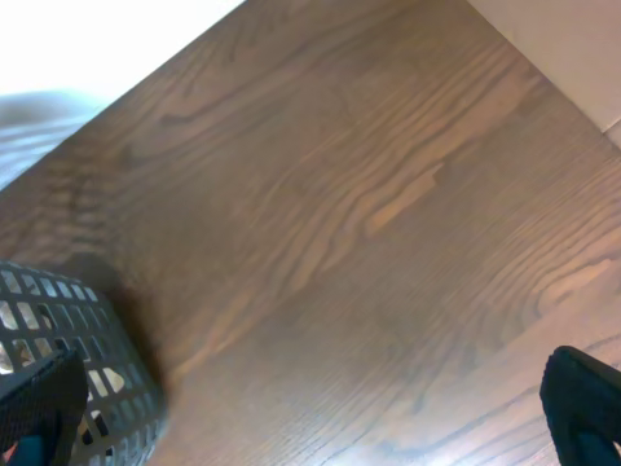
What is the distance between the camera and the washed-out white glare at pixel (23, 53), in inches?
17 in

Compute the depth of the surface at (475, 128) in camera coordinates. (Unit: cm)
48 cm

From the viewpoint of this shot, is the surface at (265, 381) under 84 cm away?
Yep

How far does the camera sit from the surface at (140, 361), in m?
0.49 m

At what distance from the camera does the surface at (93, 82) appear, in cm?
52 cm

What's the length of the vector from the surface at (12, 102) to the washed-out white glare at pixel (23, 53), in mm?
68 mm

